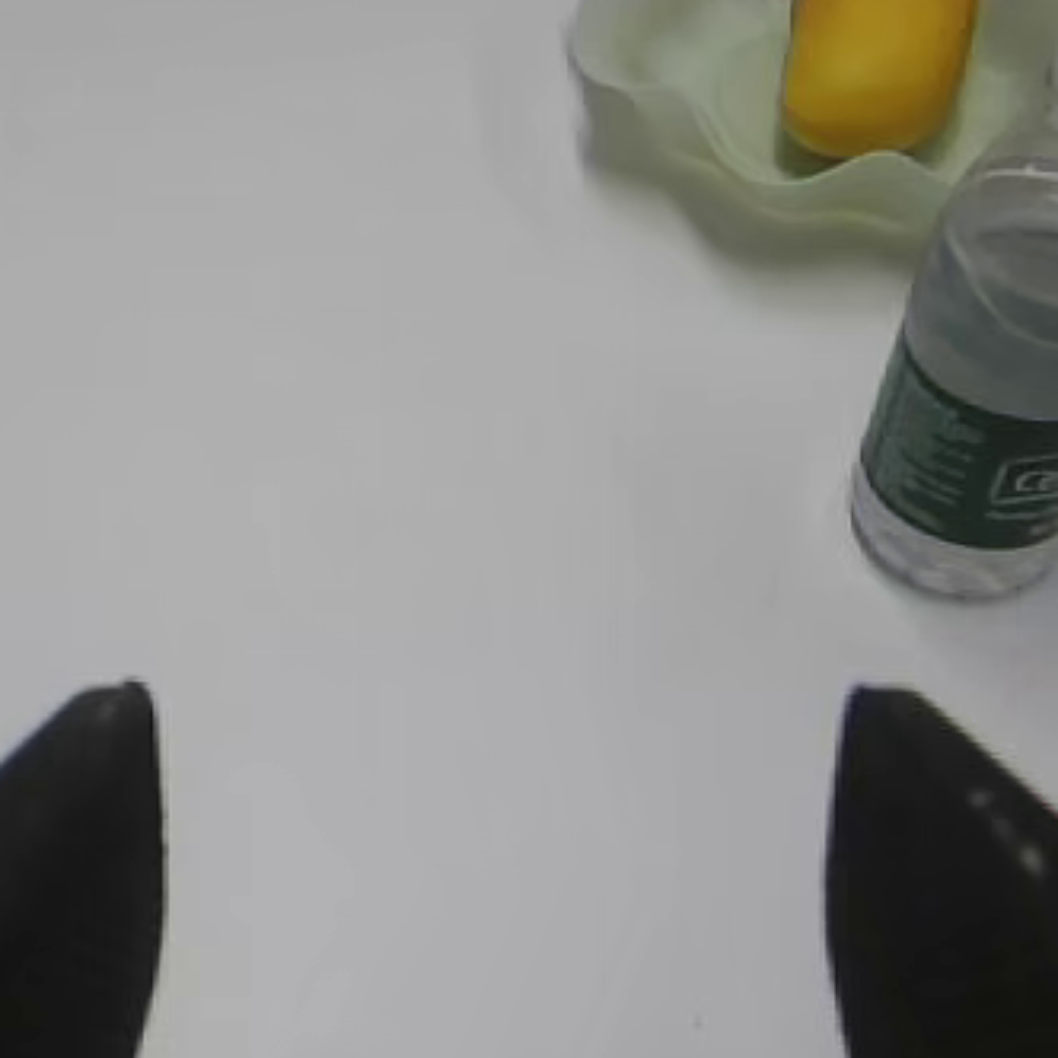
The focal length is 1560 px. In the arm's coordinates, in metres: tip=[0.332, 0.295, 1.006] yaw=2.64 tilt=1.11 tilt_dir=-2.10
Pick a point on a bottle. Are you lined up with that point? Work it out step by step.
Bottle: at (1030, 342)
Going straight down, the gripper lands: below the image
Error right in the image ≈ 0.135 m
Error up in the image ≈ 0.193 m
Image right, in the arm's axes = (cos(yaw), sin(yaw)) = (cos(2.64), sin(2.64)) = (-0.877, 0.481)
Image up, in the arm's axes = (-sin(yaw), cos(yaw)) = (-0.481, -0.877)
Move = error right * image right + error up * image up = 0.135 * (-0.877, 0.481) + 0.193 * (-0.481, -0.877) = (-0.211, -0.104) m
Goal = tip + move = (0.332, 0.295) + (-0.211, -0.104) = (0.121, 0.191) m
Length of the move = sqrt((-0.211)^2 + (-0.104)^2) = 0.235 m
Lined up (within 0.02 m)? 0.235 >= 0.02, so no
